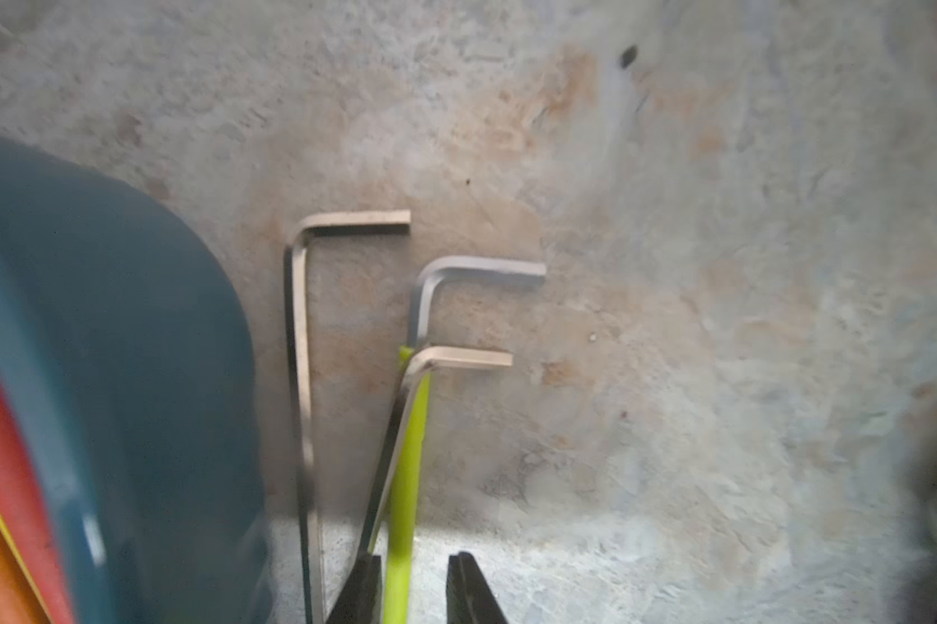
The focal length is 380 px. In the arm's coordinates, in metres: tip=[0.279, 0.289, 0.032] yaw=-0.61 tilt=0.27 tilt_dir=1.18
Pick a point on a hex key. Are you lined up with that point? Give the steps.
Hex key: at (335, 225)
Spot straight below the gripper: (422, 521)
Offset right in the image ≈ -0.021 m
Offset up in the image ≈ 0.078 m
Image right, in the arm's axes = (cos(yaw), sin(yaw)) = (cos(-0.61), sin(-0.61)) = (0.820, -0.573)
Image up, in the arm's axes = (-sin(yaw), cos(yaw)) = (0.573, 0.820)
Move = offset right × image right + offset up × image up = -0.021 × (0.820, -0.573) + 0.078 × (0.573, 0.820) = (0.027, 0.076) m
Goal = tip + move = (0.279, 0.289) + (0.027, 0.076) = (0.306, 0.365) m
Distance to move = √(0.027² + 0.076²) = 0.081 m
Lined up (within 0.02 m)? 0.081 ≥ 0.02, so no
